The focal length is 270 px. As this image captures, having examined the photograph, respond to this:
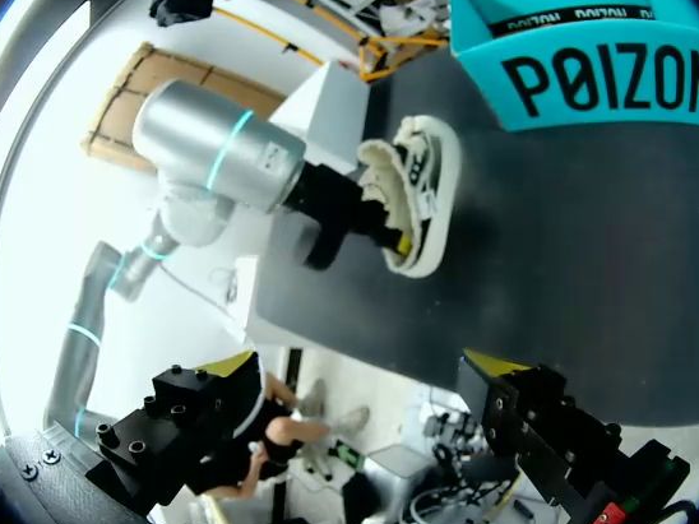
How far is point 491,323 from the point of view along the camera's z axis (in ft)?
0.928

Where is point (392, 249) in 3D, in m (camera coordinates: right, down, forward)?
(0.058, -0.017, 0.363)

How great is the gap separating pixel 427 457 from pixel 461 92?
121.7 cm

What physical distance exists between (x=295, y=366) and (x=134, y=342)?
3.732ft

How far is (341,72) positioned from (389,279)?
0.542m

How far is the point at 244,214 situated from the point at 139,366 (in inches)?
46.57

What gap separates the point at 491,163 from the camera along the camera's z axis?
0.325 metres

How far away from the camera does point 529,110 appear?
0.808ft

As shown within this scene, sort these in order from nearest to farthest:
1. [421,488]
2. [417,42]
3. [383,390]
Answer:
[421,488] < [383,390] < [417,42]

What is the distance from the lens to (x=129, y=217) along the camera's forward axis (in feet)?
3.788

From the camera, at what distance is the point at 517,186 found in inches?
11.41

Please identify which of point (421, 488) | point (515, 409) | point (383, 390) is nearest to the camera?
point (515, 409)

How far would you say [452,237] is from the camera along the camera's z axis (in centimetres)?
35.5

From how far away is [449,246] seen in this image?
35.4 centimetres

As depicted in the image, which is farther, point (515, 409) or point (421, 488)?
point (421, 488)

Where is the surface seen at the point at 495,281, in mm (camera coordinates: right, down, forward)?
(176, 23, 292)

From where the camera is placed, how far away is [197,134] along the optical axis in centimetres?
20.9

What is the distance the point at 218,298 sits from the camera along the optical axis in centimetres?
152.9

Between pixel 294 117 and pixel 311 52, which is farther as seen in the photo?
pixel 311 52

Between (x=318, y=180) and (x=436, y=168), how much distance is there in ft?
0.575

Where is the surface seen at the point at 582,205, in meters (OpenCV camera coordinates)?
(0.264, -0.064, 0.217)

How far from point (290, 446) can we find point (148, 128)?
138.9cm

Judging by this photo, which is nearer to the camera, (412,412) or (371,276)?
(371,276)
